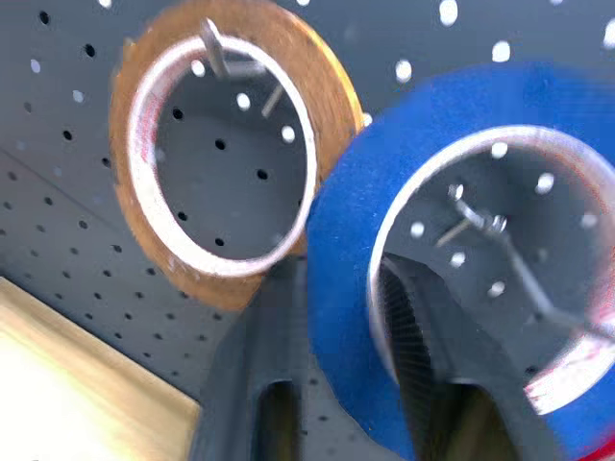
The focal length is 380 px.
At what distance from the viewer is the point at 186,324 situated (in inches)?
9.56

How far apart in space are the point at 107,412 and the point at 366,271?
233mm

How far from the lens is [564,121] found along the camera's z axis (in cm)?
9.7

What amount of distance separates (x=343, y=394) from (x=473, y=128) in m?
0.079

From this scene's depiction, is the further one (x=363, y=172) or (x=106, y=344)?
(x=106, y=344)

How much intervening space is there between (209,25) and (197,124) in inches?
2.06

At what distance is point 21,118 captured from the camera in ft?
0.623

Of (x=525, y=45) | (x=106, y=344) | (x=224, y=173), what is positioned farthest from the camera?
(x=106, y=344)

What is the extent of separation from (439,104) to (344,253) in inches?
1.83

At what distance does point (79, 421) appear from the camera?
236 mm

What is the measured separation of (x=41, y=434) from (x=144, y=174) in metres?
0.177

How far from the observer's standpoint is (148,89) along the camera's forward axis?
145 mm

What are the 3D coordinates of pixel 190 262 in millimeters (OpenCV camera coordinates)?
(-50, 14, 168)

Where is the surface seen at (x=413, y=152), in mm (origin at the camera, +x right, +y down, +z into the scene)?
(29, -20, 99)

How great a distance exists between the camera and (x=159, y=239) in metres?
0.167

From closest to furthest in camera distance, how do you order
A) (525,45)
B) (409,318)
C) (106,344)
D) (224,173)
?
(409,318), (525,45), (224,173), (106,344)

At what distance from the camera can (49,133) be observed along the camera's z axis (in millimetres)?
192

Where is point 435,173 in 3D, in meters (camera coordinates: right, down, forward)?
(0.043, -0.018, 0.121)

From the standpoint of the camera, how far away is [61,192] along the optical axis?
0.689 feet

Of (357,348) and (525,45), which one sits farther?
(525,45)

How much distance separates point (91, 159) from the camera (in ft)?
0.640

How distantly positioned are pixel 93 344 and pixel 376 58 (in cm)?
26.2

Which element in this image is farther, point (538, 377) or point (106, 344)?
point (106, 344)
